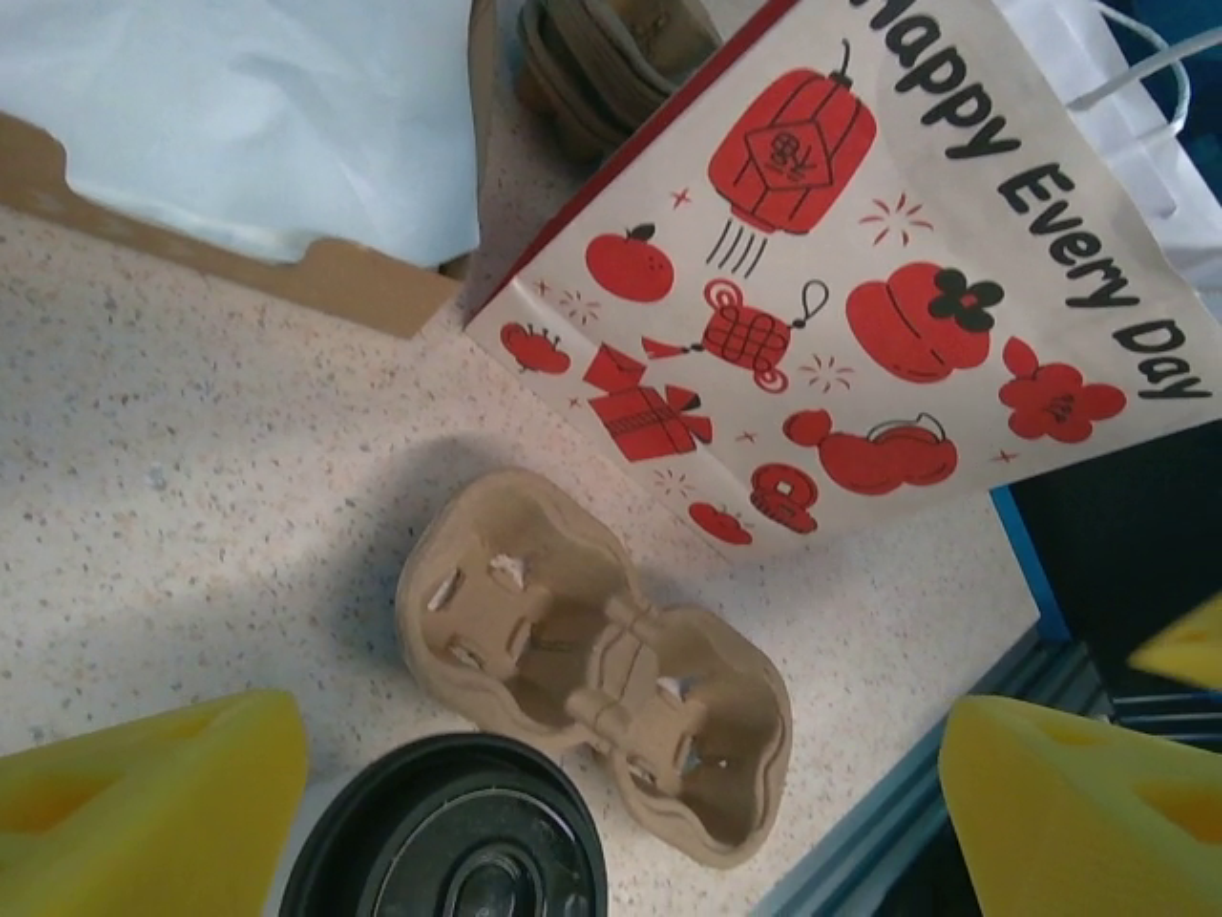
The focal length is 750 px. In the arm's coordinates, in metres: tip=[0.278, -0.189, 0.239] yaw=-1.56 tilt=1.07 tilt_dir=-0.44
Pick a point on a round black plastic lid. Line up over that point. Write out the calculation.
Round black plastic lid: at (464, 826)
Spot straight below the gripper: (219, 771)
Offset right in the picture: about 0.035 m
Offset up in the picture: about -0.013 m
Picture right, in the arm's axes = (cos(yaw), sin(yaw)) = (cos(-1.56), sin(-1.56)) = (0.011, -1.000)
Picture up, in the arm's axes = (-sin(yaw), cos(yaw)) = (1.000, 0.011)
Move = offset right * picture right + offset up * picture up = 0.035 * (0.011, -1.000) + (-0.013) * (1.000, 0.011) = (-0.013, -0.035) m
Goal = tip + move = (0.278, -0.189) + (-0.013, -0.035) = (0.265, -0.224) m
Length of the move = sqrt((-0.013)^2 + (-0.035)^2) = 0.037 m
Lined up already (within 0.02 m)? 0.037 >= 0.02, so no
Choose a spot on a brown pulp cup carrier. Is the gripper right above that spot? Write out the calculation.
Brown pulp cup carrier: at (531, 631)
Spot straight below the gripper: (219, 771)
Offset right in the picture: about 0.123 m
Offset up in the picture: about 0.066 m
Picture right, in the arm's axes = (cos(yaw), sin(yaw)) = (cos(-1.56), sin(-1.56)) = (0.011, -1.000)
Picture up, in the arm's axes = (-sin(yaw), cos(yaw)) = (1.000, 0.011)
Move = offset right * picture right + offset up * picture up = 0.123 * (0.011, -1.000) + 0.066 * (1.000, 0.011) = (0.067, -0.122) m
Goal = tip + move = (0.278, -0.189) + (0.067, -0.122) = (0.345, -0.311) m
Length of the move = sqrt(0.067^2 + (-0.122)^2) = 0.139 m
Lined up (within 0.02 m)? 0.139 >= 0.02, so no
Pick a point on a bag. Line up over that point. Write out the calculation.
Bag: at (860, 291)
Spot straight below the gripper: (219, 771)
Offset right in the picture: about 0.152 m
Offset up in the picture: about 0.169 m
Picture right, in the arm's axes = (cos(yaw), sin(yaw)) = (cos(-1.56), sin(-1.56)) = (0.011, -1.000)
Picture up, in the arm's axes = (-sin(yaw), cos(yaw)) = (1.000, 0.011)
Move = offset right * picture right + offset up * picture up = 0.152 * (0.011, -1.000) + 0.169 * (1.000, 0.011) = (0.171, -0.150) m
Goal = tip + move = (0.278, -0.189) + (0.171, -0.150) = (0.449, -0.339) m
Length of the move = sqrt(0.171^2 + (-0.150)^2) = 0.227 m
Lined up already (within 0.02 m)? 0.227 >= 0.02, so no
